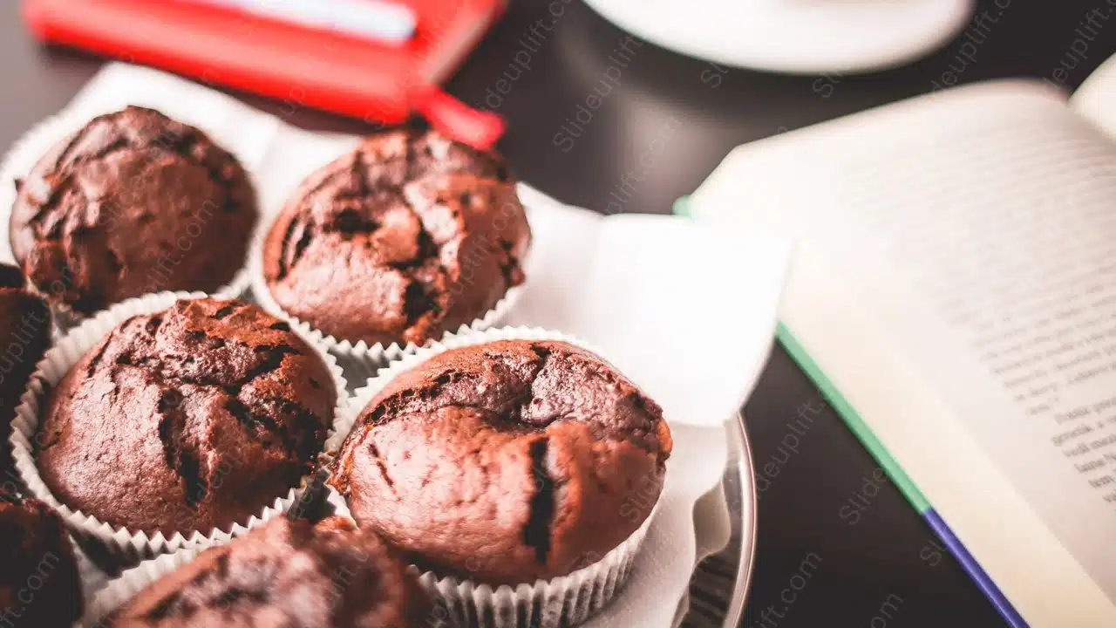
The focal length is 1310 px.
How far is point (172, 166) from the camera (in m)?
0.322
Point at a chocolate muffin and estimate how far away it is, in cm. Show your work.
Location: (506, 460)
Endpoints: (333, 474), (670, 444)
Size in the image = sqrt((670 - 333)^2 + (474 - 444)^2) = 338 px
Physical size: about 6.8 cm
Distance from the camera = focal length * physical size / size in the image = 1310 * 6.8 / 338 = 26.4 cm
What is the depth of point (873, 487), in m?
0.319
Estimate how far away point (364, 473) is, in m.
0.269
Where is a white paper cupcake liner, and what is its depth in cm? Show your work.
Location: (90, 523)
Endpoints: (32, 382), (274, 516)
Size in the image = sqrt((274 - 32)^2 + (516 - 382)^2) = 277 px
Physical size: about 6.0 cm
Distance from the camera = focal length * physical size / size in the image = 1310 * 6.0 / 277 = 28.4 cm
